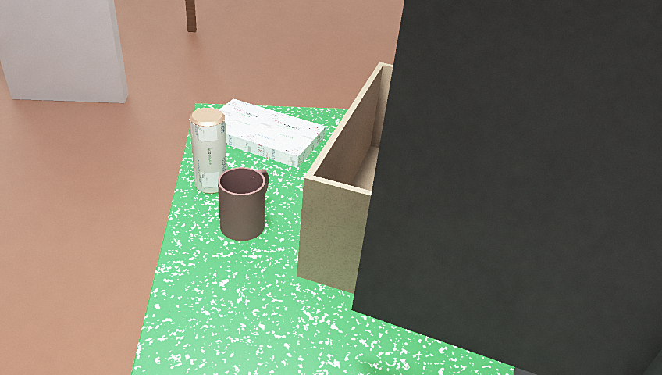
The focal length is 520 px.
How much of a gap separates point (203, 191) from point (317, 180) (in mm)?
297

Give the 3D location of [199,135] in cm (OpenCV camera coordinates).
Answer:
(-19.7, -7.8, 78.8)

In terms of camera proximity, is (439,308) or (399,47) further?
(439,308)

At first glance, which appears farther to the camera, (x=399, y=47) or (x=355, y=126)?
(x=355, y=126)

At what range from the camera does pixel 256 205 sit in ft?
2.454

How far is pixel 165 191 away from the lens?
1.924 m

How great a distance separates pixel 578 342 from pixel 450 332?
0.119 metres

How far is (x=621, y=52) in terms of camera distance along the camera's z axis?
346mm

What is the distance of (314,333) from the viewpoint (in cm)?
65.6

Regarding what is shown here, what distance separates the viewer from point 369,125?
37.11 inches

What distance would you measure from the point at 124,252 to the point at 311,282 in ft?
3.716

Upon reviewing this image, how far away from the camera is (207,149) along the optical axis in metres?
0.802

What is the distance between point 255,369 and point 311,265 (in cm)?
15.8

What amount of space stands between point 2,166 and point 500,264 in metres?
2.033

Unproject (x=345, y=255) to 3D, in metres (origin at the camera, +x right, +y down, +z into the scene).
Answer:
(0.019, 0.088, 0.678)

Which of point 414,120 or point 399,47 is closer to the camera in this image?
point 399,47

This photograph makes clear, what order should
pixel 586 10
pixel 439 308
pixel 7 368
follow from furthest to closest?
1. pixel 7 368
2. pixel 439 308
3. pixel 586 10

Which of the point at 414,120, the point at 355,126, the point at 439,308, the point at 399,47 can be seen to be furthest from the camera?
the point at 355,126

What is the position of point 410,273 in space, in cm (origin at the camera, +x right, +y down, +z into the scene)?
(7.8, 8.5, 51.8)

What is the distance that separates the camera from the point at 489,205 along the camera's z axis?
444mm

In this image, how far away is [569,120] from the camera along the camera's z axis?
0.382m

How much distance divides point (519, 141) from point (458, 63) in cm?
7.8

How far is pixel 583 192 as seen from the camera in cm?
40.8
